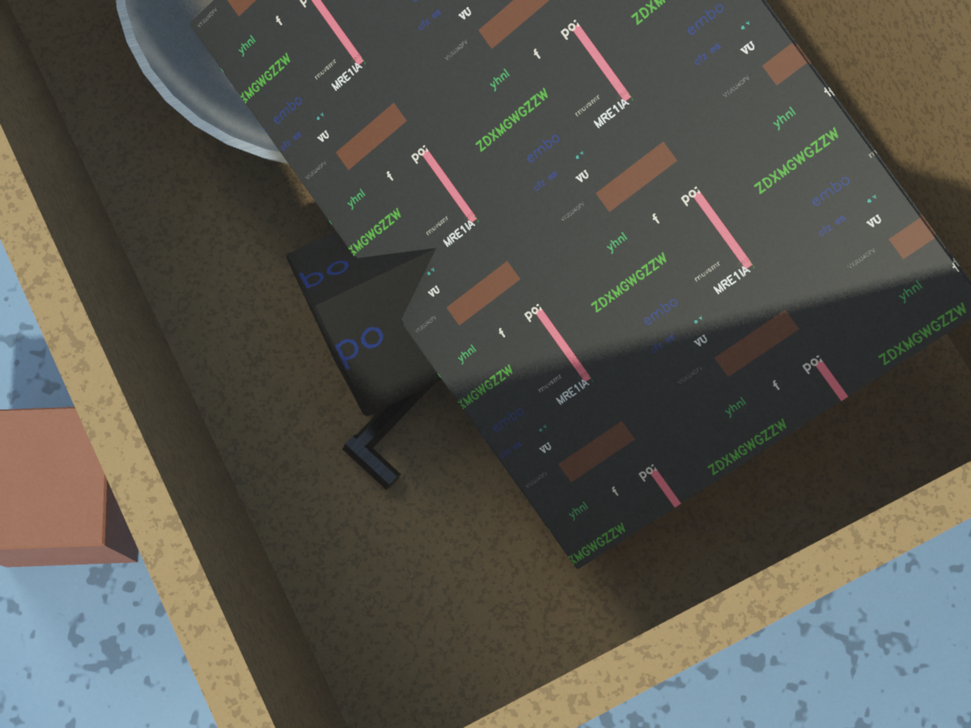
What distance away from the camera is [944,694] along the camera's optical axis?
44.7cm

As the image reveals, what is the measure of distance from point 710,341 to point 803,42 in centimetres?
13.7

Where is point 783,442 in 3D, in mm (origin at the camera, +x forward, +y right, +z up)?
(465, 100, -26)

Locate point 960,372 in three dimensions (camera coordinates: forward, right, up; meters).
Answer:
(0.472, 0.162, -0.003)

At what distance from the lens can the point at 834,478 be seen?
46.2 cm

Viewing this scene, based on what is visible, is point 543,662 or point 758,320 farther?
point 543,662

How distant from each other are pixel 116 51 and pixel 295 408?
0.150 meters

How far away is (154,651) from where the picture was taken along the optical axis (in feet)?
1.474

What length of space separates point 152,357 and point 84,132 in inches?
5.26

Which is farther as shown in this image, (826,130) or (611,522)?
(611,522)

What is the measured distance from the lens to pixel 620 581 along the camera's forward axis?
0.453m

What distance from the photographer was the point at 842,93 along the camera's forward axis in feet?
1.528

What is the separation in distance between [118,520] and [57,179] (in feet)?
0.373

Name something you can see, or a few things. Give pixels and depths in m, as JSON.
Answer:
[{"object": "block", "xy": [56, 494], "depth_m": 0.419}]

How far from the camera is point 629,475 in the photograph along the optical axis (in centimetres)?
41.5

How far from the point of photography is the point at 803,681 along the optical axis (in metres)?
0.448

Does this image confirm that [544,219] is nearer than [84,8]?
Yes

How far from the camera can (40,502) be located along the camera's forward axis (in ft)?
1.372
